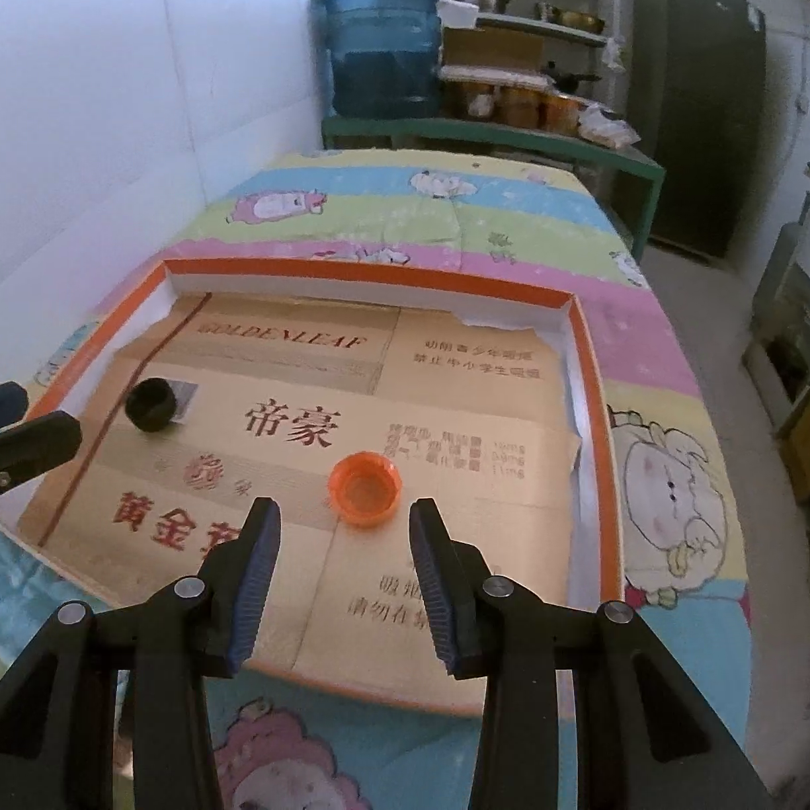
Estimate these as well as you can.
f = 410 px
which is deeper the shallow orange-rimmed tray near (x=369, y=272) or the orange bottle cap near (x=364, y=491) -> the shallow orange-rimmed tray
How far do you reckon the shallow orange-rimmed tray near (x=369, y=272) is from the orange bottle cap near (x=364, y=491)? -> 14.8 cm
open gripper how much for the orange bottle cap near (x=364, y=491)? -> 3.0 cm
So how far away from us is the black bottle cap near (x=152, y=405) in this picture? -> 20.4 cm
